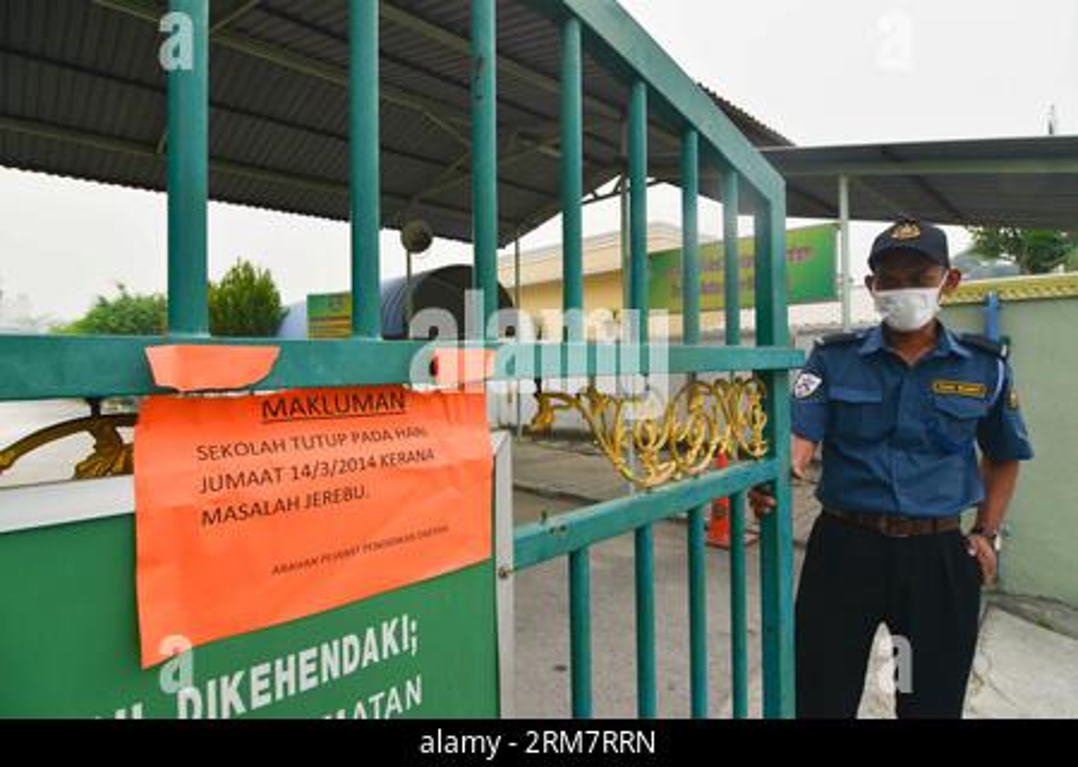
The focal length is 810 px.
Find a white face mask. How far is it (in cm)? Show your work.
Location: (909, 307)
Edge pixels: (877, 310), (937, 303)
Size in the image = sqrt((937 - 877)^2 + (310 - 303)^2) = 60 px
Real size: about 13.6 cm
Depth = focal length * real size / size in the image = 810 * 13.6 / 60 = 183.6 cm
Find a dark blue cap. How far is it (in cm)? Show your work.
Location: (911, 243)
Edge pixels: (873, 243), (945, 243)
Size in the image = 945 - 873 = 72 px
Real size: about 16.0 cm
Depth = focal length * real size / size in the image = 810 * 16.0 / 72 = 180.0 cm
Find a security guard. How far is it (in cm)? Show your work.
Location: (899, 490)
Edge pixels: (899, 715), (923, 226)
Size in the image = sqrt((923 - 899)^2 + (715 - 226)^2) = 490 px
Real size: about 110.6 cm
Depth = focal length * real size / size in the image = 810 * 110.6 / 490 = 182.8 cm
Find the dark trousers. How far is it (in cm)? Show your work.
Location: (894, 600)
Edge pixels: (856, 715), (897, 538)
Size in the image = sqrt((897 - 856)^2 + (715 - 538)^2) = 182 px
Real size: about 40.6 cm
Depth = focal length * real size / size in the image = 810 * 40.6 / 182 = 180.7 cm
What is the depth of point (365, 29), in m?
0.865
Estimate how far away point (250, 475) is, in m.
0.780
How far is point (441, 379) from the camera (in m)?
0.890
